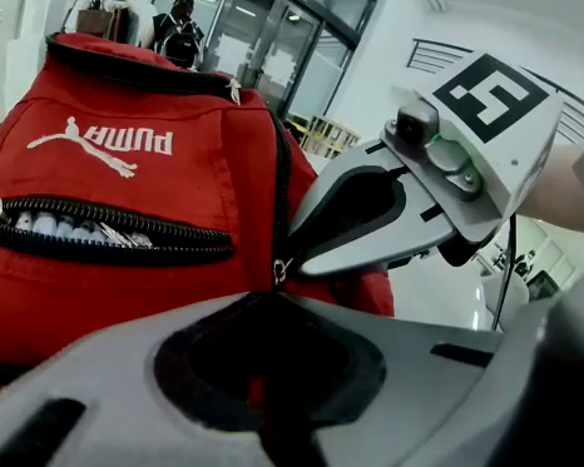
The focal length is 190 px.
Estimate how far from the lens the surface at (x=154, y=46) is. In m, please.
About 0.731 m.
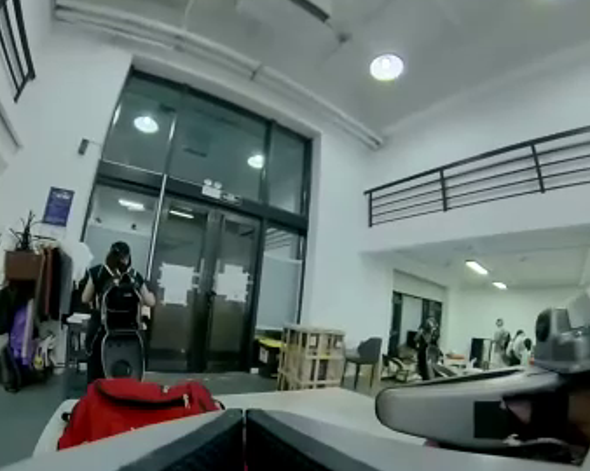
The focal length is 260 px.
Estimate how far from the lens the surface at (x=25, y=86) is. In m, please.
About 2.093 m.
